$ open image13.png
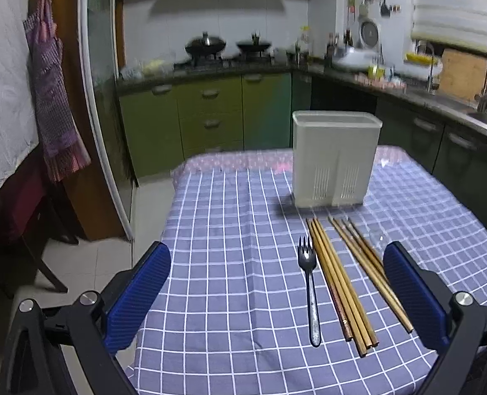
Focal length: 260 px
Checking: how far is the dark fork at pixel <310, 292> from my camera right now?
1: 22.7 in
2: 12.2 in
2

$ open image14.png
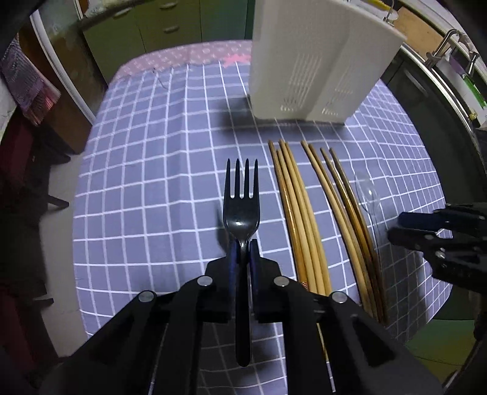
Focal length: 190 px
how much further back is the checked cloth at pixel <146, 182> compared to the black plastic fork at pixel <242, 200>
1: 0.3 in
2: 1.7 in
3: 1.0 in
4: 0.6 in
2

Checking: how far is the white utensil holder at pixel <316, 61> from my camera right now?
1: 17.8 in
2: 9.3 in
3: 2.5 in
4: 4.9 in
4

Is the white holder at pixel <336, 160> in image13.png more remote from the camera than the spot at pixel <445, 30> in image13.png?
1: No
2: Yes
1

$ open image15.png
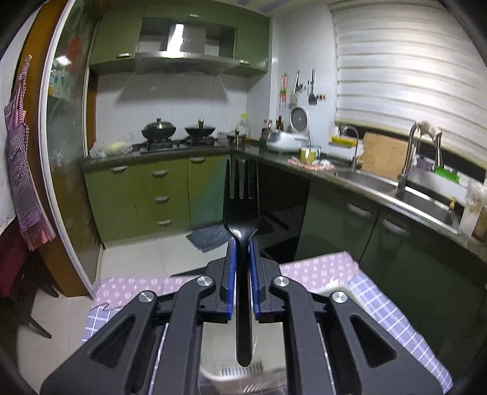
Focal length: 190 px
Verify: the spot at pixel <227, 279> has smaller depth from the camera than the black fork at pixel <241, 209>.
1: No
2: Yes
2

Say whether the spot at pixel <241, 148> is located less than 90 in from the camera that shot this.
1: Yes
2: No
1

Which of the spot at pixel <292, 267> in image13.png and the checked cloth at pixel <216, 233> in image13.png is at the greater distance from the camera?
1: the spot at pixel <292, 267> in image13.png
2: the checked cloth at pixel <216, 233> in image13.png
2

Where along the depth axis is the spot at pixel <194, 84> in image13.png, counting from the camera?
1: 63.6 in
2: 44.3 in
1

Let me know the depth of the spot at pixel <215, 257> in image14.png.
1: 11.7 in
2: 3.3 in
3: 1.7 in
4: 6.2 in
4

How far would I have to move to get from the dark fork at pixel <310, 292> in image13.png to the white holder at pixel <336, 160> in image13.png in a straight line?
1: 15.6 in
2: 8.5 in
2

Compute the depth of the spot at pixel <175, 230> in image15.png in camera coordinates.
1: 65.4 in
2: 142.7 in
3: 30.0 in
1

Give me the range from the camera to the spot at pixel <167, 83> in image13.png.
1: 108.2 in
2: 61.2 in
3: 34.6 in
2

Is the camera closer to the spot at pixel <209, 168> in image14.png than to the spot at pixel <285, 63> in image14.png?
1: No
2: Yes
1

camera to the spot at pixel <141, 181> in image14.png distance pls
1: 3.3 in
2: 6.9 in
2

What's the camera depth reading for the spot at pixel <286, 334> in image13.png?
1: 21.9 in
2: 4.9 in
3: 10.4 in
3

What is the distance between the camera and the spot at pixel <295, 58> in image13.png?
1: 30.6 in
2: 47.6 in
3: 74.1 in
3

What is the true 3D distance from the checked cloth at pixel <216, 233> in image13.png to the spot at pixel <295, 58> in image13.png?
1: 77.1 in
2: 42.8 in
1

